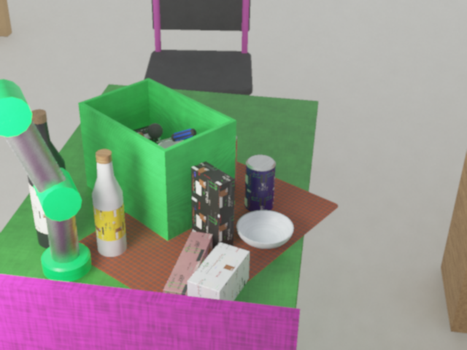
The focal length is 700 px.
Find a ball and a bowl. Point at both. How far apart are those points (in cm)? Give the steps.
Ball: pixel (155, 130), depth ~ 159.1 cm
Bowl: pixel (265, 229), depth ~ 153.5 cm
Offset across the image ~ 33.1 cm
Depth offset = 159.1 - 153.5 = 5.6 cm
Distance = sqrt(offset across the image**2 + depth offset**2) = sqrt(33.1**2 + 5.6**2) = 33.6 cm
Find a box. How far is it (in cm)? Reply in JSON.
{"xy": [221, 274], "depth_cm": 129.7}
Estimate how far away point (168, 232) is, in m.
1.491
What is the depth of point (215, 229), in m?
1.442
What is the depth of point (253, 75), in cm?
400.8
